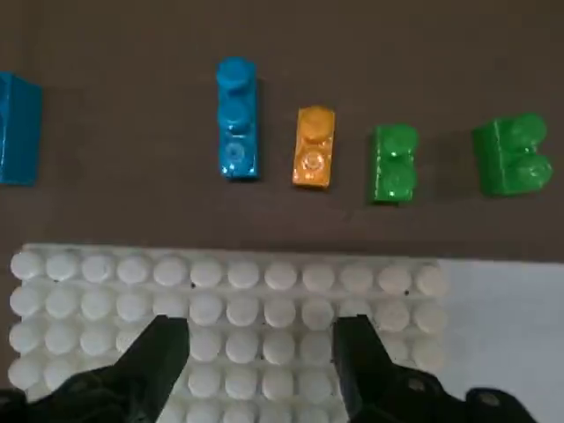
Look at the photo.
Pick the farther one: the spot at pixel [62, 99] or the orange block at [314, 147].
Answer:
the spot at pixel [62, 99]
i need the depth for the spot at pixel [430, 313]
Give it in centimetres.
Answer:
I'd estimate 28.0 centimetres.
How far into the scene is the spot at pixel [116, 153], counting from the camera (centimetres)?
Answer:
Depth: 32.4 centimetres.
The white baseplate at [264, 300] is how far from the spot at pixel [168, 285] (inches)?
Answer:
Looks like 3.2 inches.
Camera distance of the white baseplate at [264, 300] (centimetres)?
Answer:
The depth is 28.8 centimetres.
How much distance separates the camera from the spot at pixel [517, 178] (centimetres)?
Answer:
Estimated at 26.6 centimetres.
